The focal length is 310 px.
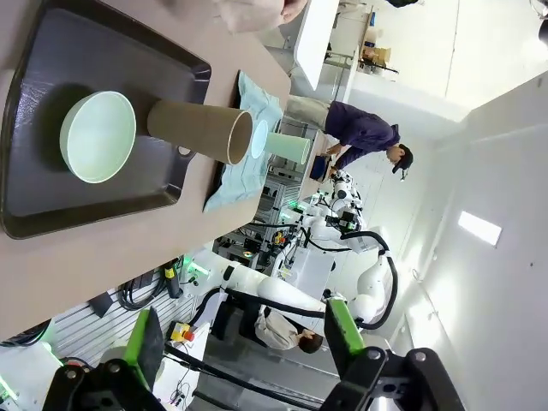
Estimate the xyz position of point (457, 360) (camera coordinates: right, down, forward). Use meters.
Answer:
(1.714, 1.342, 2.208)

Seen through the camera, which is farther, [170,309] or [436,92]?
[436,92]

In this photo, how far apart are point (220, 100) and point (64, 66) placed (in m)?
0.438

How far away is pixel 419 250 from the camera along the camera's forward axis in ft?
13.779

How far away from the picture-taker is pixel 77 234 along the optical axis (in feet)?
1.337

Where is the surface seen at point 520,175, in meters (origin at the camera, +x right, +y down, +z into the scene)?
(2.182, -0.310, 2.043)

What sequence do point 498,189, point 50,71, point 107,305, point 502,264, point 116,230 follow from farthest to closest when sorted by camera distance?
point 498,189 > point 502,264 > point 107,305 > point 116,230 > point 50,71

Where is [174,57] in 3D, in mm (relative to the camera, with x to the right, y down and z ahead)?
(-160, -264, 473)

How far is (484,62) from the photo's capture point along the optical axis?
313.0cm

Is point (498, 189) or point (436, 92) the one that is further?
point (436, 92)

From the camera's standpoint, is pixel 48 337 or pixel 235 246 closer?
pixel 48 337

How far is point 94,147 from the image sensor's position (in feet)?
1.190

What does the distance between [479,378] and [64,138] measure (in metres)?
2.763

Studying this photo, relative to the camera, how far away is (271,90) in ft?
3.258

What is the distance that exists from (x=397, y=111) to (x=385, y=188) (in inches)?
57.19

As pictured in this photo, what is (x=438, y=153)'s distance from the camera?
4.380m

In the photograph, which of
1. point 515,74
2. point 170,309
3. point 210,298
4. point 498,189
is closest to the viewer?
point 170,309

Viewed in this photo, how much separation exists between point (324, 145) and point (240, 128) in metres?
2.379

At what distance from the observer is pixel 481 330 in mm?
2038

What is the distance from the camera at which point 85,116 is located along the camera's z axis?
330 mm

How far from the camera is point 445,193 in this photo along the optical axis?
3.796 m

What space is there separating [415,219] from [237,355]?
3.542m

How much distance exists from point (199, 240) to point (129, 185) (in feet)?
1.225
